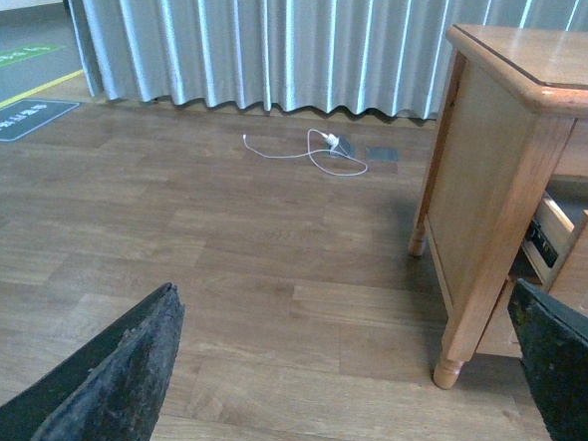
What depth would a depth sensor at the camera report for the grey curtain near (281, 35)?
1.613 m
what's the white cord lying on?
the wood floor
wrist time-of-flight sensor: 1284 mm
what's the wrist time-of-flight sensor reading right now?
1284 mm
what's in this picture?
a room with a wood floor, a white cord lying on it, a pale curtain along the back and a wooden desk on the right, with two dark gripper fingers at the bottom edges.
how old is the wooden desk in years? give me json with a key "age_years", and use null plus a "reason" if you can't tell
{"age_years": null, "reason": "can't tell the desk's age from a photo"}
